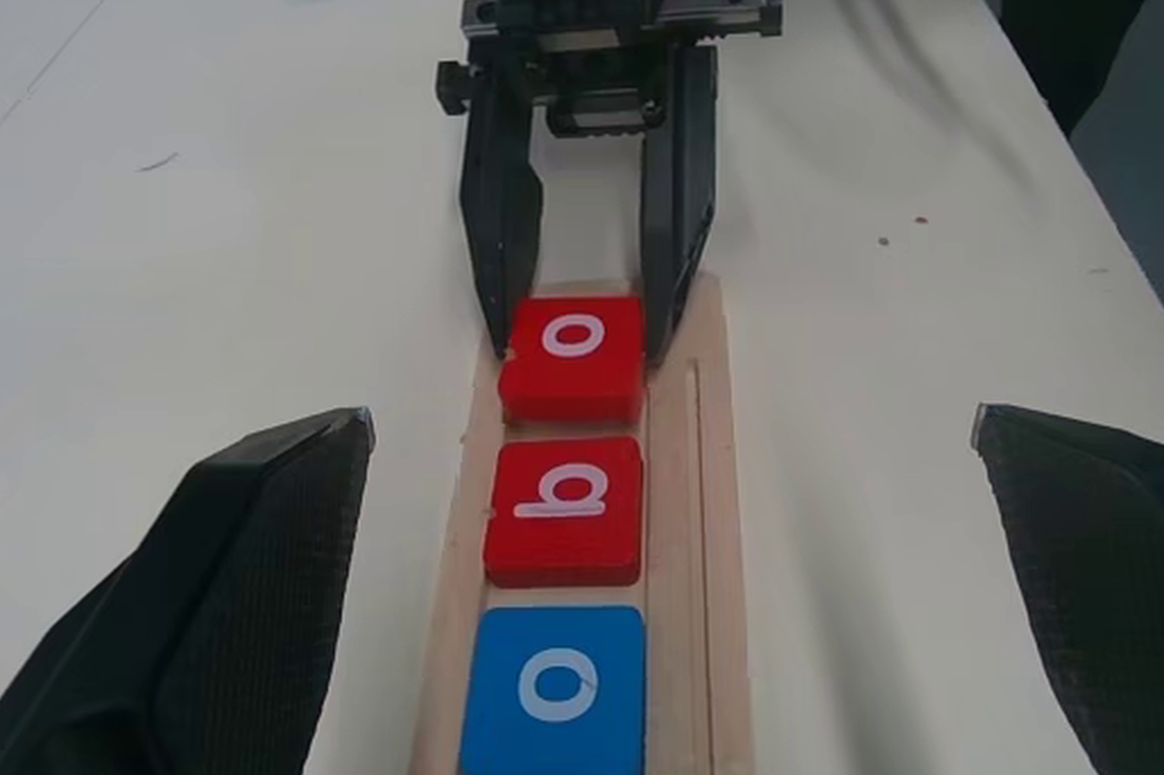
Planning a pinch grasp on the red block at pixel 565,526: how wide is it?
approx. 32 mm
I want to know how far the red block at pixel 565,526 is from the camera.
approx. 185 mm
